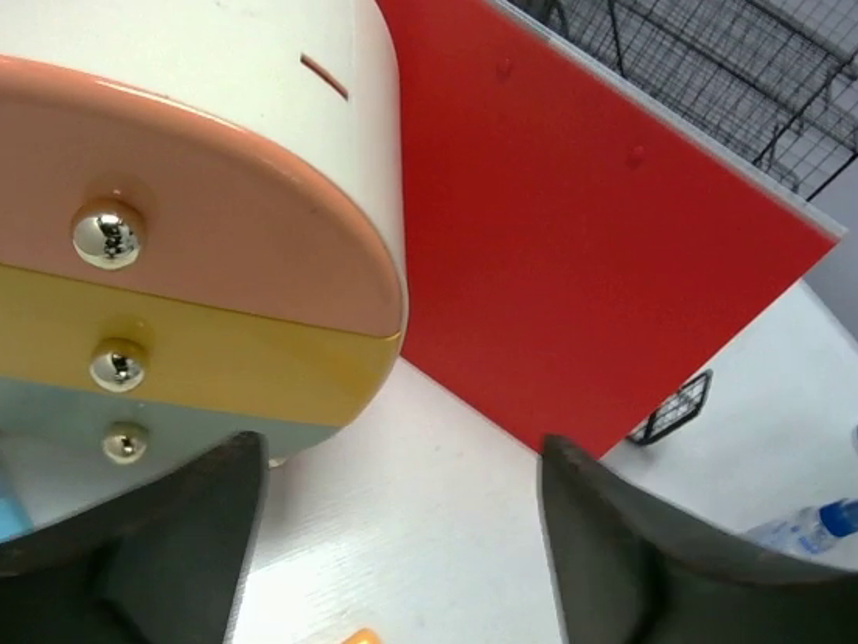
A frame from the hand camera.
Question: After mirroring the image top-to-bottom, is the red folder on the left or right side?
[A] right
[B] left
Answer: [A] right

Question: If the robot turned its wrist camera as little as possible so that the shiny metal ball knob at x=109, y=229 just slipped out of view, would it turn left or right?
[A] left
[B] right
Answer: [B] right

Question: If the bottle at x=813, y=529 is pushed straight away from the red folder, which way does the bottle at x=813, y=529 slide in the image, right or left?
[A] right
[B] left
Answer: [A] right

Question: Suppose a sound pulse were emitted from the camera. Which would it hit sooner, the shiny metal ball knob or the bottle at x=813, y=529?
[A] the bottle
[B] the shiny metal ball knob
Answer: [B] the shiny metal ball knob

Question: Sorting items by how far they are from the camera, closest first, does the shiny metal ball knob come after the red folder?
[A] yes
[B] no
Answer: [B] no

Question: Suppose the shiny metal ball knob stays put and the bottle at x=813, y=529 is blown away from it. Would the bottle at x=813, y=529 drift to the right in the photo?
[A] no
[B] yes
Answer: [B] yes

